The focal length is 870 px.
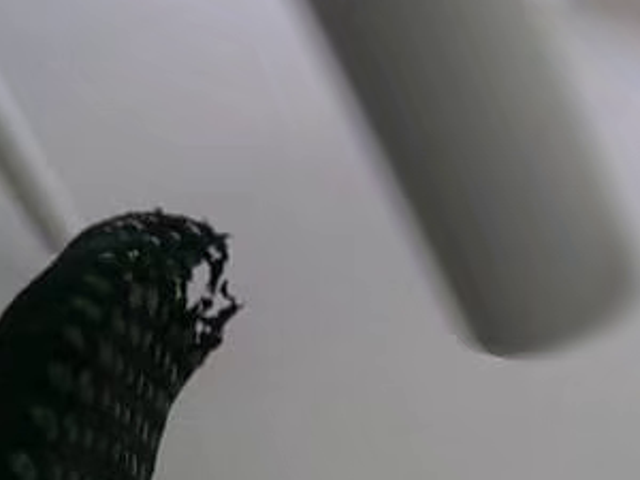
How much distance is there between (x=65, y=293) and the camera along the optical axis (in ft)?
0.258

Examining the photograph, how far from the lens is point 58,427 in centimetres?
7.0

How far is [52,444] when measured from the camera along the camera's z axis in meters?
0.069

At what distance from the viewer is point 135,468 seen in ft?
0.262

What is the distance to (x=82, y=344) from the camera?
74 millimetres

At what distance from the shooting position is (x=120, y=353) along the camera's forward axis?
0.079 metres

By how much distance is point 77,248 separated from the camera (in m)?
0.091

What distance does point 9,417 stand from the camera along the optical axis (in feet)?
0.225

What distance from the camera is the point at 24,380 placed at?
0.231ft
